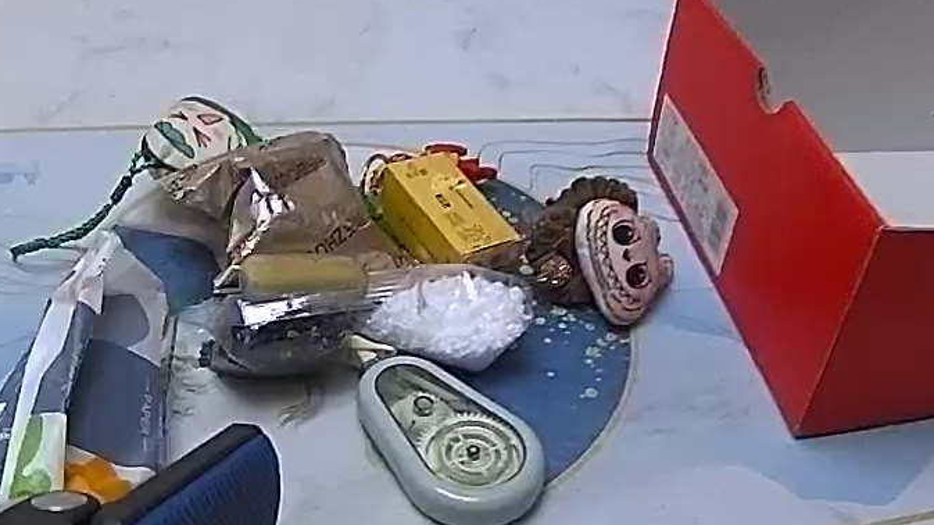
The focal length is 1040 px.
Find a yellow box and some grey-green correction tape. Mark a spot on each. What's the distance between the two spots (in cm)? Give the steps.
Yellow box: pixel (448, 210), depth ≈ 45.1 cm
Grey-green correction tape: pixel (451, 440), depth ≈ 36.7 cm
Gap across the image ≈ 8.3 cm
Depth gap = 45.1 - 36.7 = 8.4 cm
Total distance = sqrt(gap across the image^2 + depth gap^2) = sqrt(8.3^2 + 8.4^2) = 11.8 cm
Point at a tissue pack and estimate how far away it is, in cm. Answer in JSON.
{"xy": [71, 392], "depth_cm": 30.2}
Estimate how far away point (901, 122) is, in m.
0.612
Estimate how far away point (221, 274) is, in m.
0.396
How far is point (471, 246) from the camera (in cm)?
43.4
